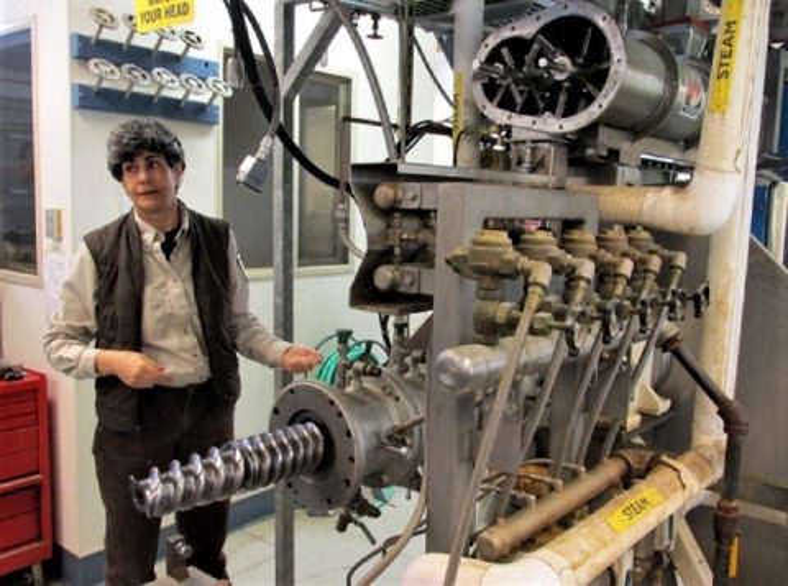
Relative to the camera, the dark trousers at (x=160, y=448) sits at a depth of 275.4 cm.
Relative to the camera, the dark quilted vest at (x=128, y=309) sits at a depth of 270.1 cm.
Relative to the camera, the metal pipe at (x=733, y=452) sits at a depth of 216.1 cm.
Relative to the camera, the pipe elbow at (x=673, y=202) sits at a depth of 218.7 cm.
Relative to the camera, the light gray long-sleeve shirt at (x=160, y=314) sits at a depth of 276.1 cm.
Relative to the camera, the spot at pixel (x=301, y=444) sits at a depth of 193.0 cm.
